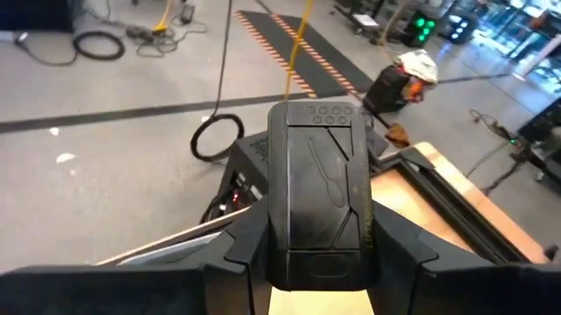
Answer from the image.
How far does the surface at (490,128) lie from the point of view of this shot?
309.6 centimeters
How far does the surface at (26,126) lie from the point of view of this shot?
124.0 centimeters
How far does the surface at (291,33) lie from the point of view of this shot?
301.2 centimeters
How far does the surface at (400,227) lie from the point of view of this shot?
7.6 centimeters
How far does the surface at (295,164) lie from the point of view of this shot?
8.5 centimeters
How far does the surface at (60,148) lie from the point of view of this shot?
122.4 centimeters
